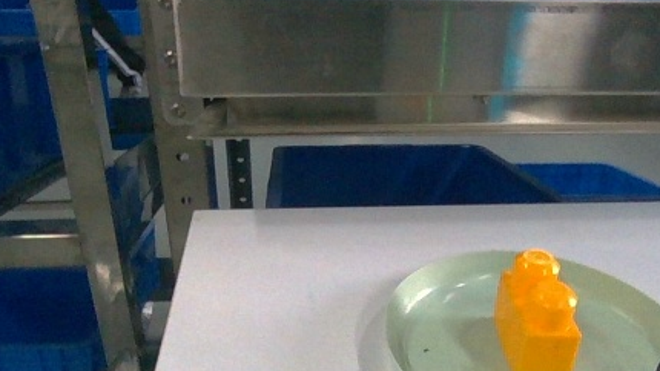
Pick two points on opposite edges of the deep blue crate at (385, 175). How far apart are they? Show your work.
True span ≈ 37.1 cm
Edge pixels: (270, 177), (522, 173)
Apparent span = sqrt((522 - 270)^2 + (177 - 173)^2) = 252 px
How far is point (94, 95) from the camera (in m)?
0.570
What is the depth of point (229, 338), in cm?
38.9
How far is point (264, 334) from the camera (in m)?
0.390
